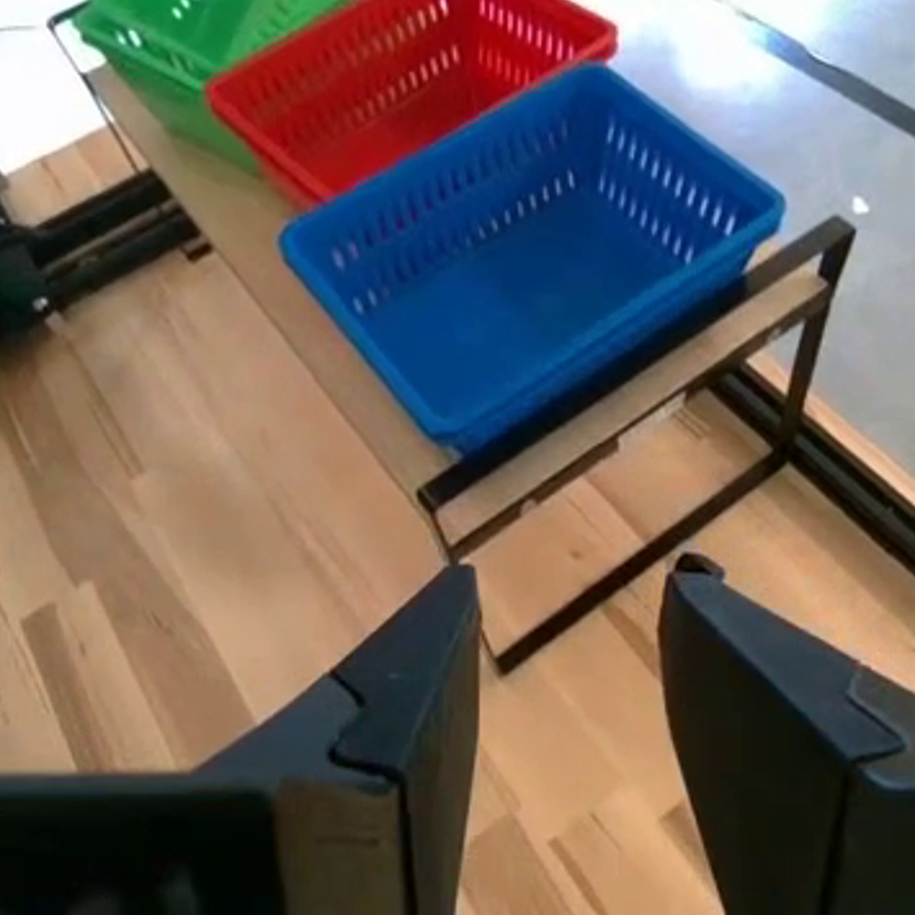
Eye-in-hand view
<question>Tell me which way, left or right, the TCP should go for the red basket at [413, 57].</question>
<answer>That's left.</answer>
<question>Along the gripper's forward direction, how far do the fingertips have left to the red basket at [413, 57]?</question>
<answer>Still 434 millimetres.</answer>
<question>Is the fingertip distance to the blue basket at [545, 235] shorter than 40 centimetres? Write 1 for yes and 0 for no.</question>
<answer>1</answer>
